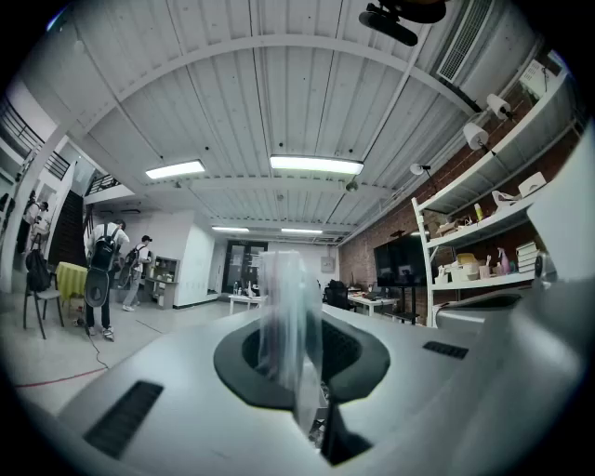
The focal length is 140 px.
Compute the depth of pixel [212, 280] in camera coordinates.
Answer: 494.0 cm
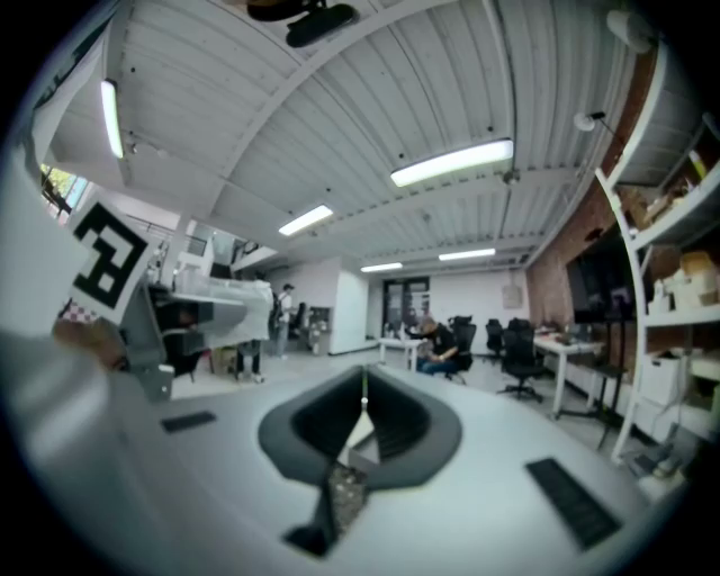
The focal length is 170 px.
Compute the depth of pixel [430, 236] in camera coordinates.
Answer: 351.5 cm
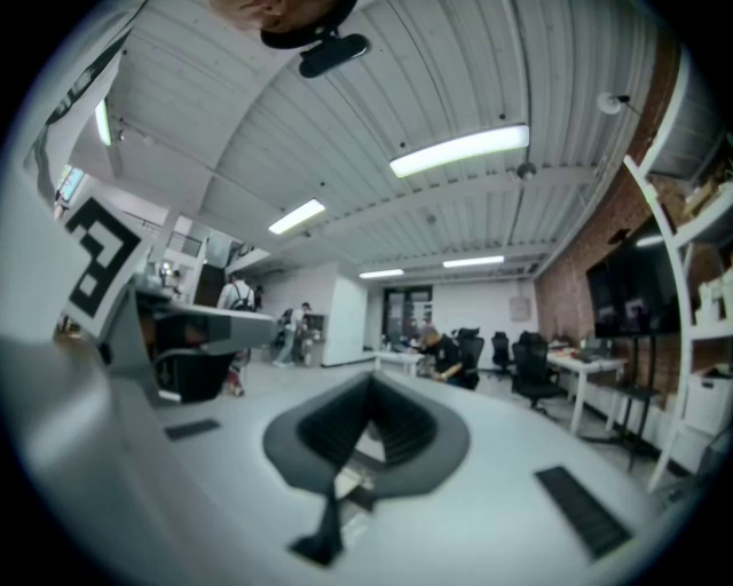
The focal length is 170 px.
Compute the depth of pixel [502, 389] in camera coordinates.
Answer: 247.7 cm
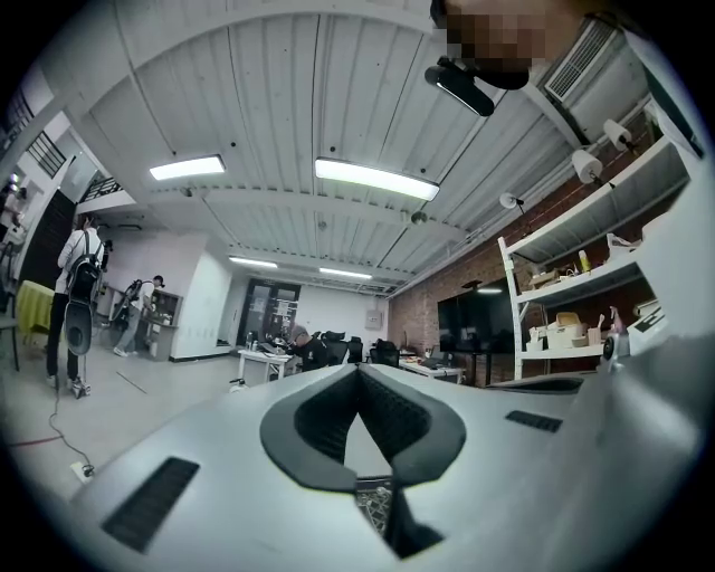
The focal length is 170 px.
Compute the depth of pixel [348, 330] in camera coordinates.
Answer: 467.9 cm
